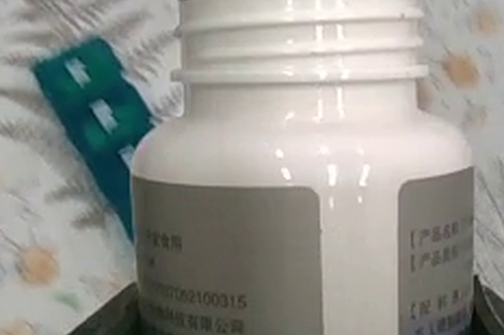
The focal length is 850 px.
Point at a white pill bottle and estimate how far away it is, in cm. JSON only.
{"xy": [303, 206], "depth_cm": 10.3}
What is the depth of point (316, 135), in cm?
10.6
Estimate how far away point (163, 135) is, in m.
0.12
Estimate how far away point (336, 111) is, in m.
0.11
